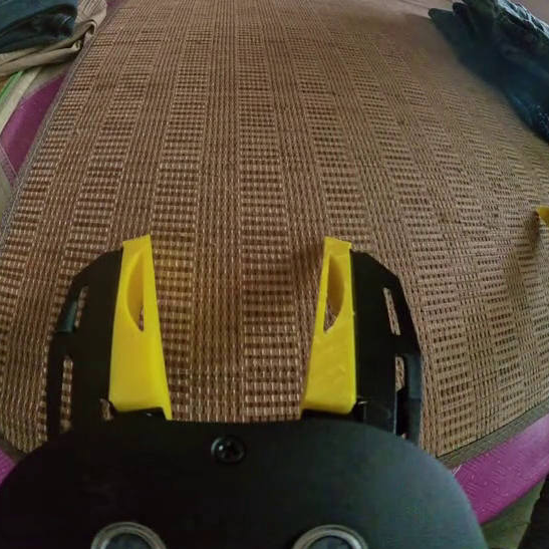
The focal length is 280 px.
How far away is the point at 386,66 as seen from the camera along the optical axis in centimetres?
25.2

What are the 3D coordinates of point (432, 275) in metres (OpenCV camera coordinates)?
(0.102, 0.003, 0.171)

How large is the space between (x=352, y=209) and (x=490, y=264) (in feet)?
0.392

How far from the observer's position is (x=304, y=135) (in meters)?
0.189

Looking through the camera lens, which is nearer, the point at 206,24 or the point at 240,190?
the point at 240,190

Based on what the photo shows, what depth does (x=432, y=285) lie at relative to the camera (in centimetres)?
16.9

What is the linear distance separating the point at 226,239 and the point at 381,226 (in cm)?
9.9

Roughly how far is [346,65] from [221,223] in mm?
226

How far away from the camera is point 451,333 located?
160 millimetres

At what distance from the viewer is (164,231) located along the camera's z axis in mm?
157

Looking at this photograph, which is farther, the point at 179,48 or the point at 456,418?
the point at 179,48

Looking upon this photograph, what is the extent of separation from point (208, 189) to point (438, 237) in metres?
0.159

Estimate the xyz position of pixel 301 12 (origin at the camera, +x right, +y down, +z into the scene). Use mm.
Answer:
(50, -357, 285)

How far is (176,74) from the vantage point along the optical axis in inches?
7.86

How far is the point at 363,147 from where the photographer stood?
0.197m

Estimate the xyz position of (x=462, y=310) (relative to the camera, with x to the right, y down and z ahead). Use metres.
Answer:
(0.124, 0.027, 0.167)

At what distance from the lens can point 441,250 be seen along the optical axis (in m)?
0.178

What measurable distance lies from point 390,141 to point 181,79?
0.611 feet

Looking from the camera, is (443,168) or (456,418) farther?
(443,168)

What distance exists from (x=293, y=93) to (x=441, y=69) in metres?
0.248

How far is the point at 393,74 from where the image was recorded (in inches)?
9.74
